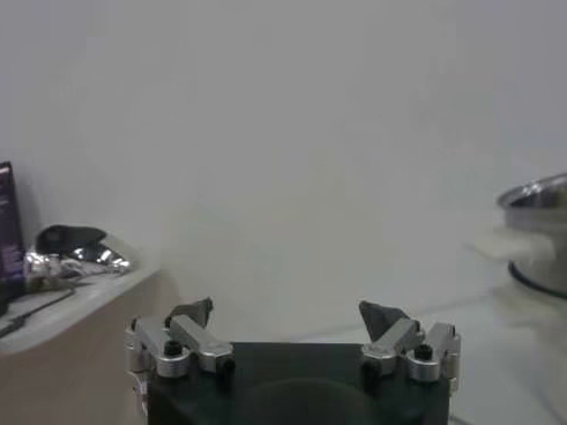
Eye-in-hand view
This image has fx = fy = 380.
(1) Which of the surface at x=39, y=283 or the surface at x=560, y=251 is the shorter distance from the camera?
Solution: The closer one is the surface at x=560, y=251.
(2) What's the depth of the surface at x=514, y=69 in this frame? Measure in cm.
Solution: The camera is 63.6 cm from the surface at x=514, y=69.
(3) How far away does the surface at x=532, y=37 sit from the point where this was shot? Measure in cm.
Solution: The camera is 62.9 cm from the surface at x=532, y=37.
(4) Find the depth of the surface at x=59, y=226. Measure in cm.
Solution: The camera is 67.1 cm from the surface at x=59, y=226.
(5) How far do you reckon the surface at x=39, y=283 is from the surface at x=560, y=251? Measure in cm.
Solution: That's roughly 74.9 cm.
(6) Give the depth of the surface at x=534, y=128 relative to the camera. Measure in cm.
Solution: Somewhere near 64.2 cm.
